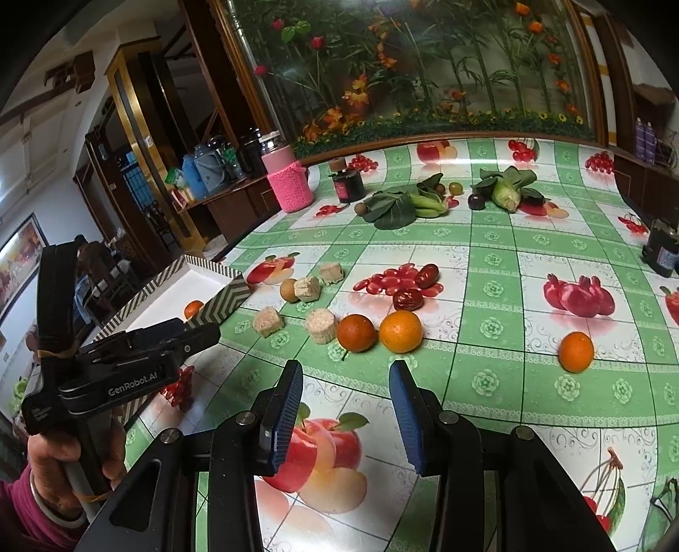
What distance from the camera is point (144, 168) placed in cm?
160.7

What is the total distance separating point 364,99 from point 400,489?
139.5 cm

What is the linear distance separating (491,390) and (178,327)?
0.278m

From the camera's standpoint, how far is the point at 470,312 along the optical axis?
0.702 feet

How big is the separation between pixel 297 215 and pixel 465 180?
0.357 meters

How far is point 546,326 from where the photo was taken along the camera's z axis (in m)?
0.173

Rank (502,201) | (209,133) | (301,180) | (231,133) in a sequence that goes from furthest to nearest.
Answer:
(209,133) → (231,133) → (301,180) → (502,201)

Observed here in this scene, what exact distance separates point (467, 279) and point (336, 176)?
1.169ft

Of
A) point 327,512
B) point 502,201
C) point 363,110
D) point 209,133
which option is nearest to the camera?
point 327,512

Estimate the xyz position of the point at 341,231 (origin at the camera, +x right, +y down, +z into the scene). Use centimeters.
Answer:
(-0.1, -11.1, 40.3)

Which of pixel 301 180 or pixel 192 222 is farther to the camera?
pixel 192 222

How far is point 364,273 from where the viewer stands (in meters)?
0.302

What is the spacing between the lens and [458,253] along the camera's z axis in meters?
0.278

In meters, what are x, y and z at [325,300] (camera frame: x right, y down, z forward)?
(-0.018, -0.002, 0.288)

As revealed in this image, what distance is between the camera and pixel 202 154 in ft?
4.271

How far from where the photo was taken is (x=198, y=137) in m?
1.649

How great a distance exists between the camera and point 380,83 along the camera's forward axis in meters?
0.914

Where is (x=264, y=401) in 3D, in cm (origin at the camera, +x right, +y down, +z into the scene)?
(-2.8, 3.6, 8.8)

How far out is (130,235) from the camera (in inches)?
105.31

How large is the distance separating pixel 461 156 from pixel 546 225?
0.273m

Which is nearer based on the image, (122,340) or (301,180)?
(122,340)

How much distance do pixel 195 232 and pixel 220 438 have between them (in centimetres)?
234.0

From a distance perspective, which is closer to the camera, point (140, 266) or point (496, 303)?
point (496, 303)
